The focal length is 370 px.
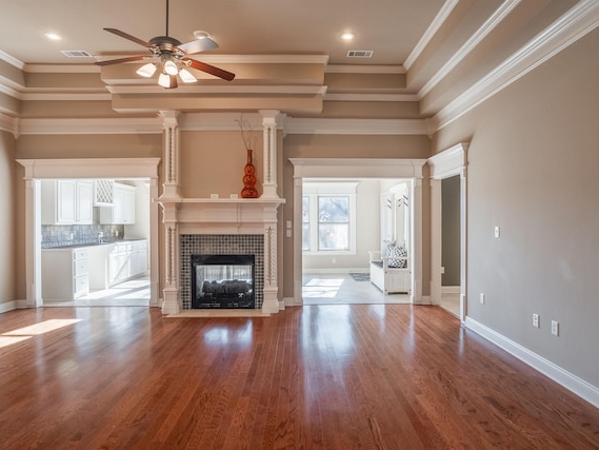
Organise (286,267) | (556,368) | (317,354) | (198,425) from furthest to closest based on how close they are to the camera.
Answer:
(286,267), (317,354), (556,368), (198,425)

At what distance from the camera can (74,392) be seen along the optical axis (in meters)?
2.92

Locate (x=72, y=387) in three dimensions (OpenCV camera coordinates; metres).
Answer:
(-1.81, 1.29, 3.01)

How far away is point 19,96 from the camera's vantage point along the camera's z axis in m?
5.54

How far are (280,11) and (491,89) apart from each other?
8.00ft

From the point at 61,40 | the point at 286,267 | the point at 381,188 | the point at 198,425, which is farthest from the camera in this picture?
the point at 381,188

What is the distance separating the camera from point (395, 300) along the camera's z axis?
20.6 ft

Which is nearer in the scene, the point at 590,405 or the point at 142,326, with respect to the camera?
the point at 590,405

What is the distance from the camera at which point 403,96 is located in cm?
554

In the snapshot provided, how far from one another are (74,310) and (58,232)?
233 centimetres

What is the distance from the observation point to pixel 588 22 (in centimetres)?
269

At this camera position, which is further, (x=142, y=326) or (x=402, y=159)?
(x=402, y=159)

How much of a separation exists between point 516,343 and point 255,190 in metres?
3.72

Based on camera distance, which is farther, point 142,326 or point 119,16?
point 142,326

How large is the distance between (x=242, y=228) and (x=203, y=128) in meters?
1.59

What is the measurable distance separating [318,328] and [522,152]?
2.97 m

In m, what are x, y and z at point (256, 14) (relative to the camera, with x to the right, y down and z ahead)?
(-0.45, -2.19, 3.89)

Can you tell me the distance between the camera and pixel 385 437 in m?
2.26

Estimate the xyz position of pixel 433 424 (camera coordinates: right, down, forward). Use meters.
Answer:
(0.87, 1.30, 2.41)

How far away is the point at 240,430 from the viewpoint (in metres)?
2.36

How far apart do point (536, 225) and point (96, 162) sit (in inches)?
233

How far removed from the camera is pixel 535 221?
11.1ft

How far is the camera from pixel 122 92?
201 inches
